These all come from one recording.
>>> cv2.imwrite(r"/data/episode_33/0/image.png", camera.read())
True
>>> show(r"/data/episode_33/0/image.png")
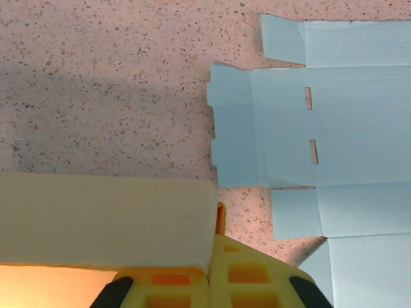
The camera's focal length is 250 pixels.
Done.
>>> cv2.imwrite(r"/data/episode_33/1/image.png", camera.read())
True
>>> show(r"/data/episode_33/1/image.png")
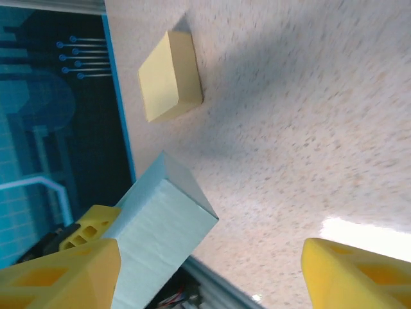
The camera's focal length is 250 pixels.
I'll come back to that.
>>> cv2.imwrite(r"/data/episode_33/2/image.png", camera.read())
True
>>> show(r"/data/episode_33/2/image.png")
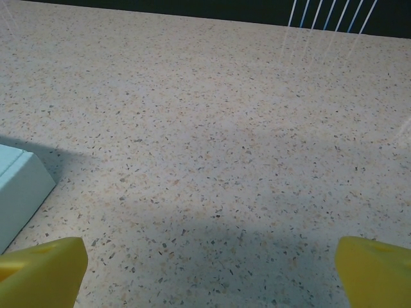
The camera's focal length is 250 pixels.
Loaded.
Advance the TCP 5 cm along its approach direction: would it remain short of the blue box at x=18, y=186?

yep

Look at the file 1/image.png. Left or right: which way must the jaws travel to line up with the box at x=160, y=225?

left

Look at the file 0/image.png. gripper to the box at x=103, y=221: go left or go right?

left

